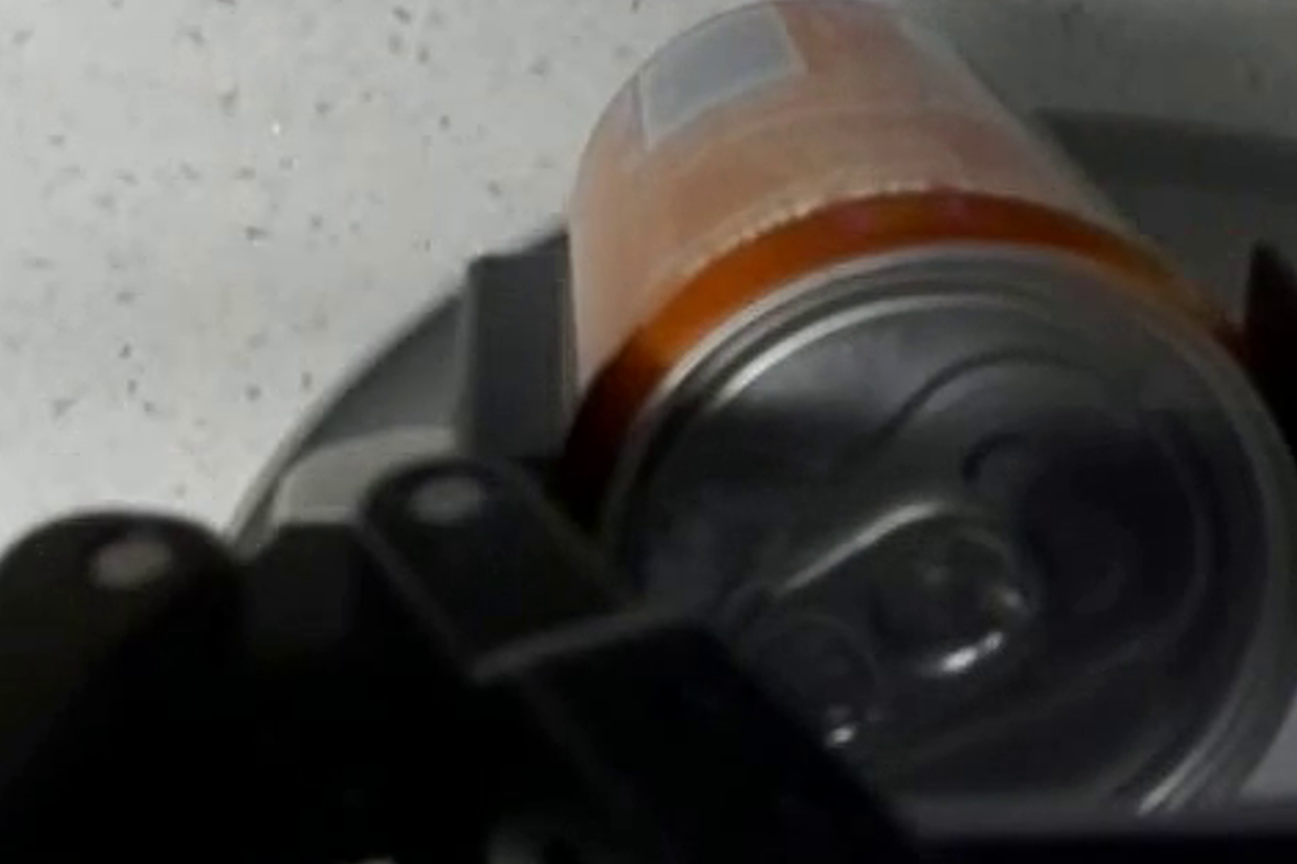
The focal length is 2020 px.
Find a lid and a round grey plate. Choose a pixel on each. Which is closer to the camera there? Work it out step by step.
Lid: at (956, 476), depth ~ 15.2 cm
Round grey plate: at (1226, 191), depth ~ 29.3 cm
Compare the depths: 15.2 < 29.3
Closer: lid
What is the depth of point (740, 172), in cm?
17.2
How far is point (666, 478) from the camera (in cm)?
15.2
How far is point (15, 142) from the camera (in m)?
0.299
